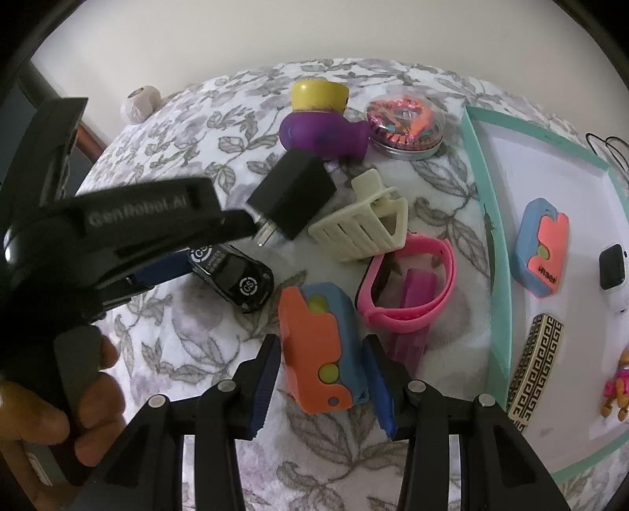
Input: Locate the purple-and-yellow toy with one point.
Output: (322,125)
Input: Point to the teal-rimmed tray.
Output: (491,219)
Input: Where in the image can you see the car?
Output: (232,274)
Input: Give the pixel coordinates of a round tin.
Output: (405,125)
